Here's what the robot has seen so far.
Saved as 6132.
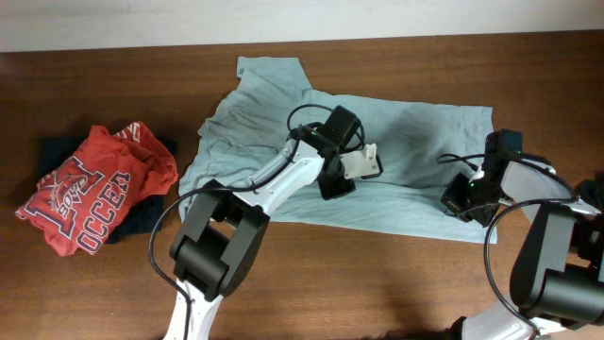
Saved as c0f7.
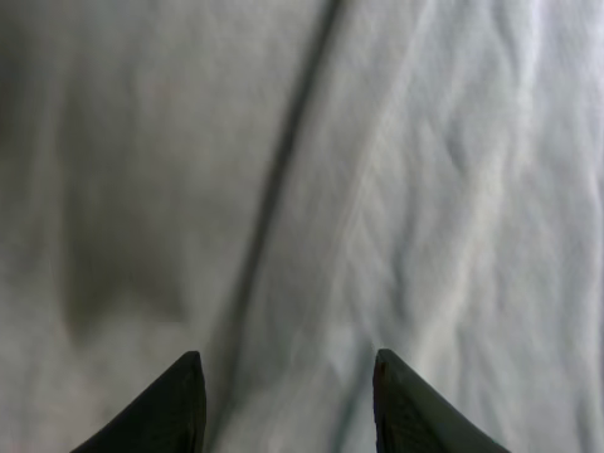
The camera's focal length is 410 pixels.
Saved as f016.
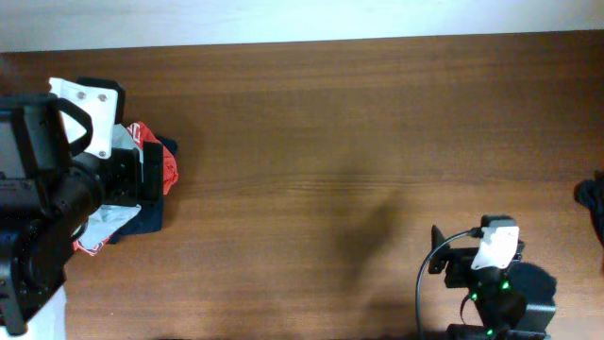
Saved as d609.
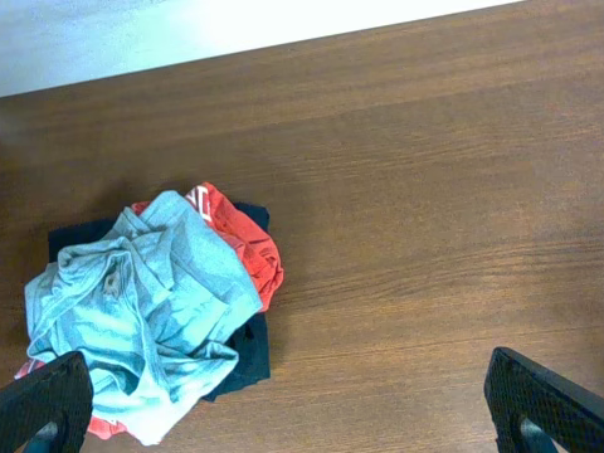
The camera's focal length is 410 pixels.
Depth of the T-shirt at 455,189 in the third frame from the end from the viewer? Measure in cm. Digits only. 10.6
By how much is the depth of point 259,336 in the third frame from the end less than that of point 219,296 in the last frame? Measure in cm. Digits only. 29.1
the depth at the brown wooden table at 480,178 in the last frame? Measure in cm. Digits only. 54.5
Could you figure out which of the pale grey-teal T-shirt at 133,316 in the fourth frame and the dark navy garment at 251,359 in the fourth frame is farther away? dark navy garment
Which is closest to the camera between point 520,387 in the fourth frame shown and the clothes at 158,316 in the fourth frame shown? point 520,387 in the fourth frame shown
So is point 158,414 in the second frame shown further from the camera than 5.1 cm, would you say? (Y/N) Y
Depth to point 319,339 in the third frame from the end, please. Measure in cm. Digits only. 11.0
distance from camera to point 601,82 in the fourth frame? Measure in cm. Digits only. 57.2
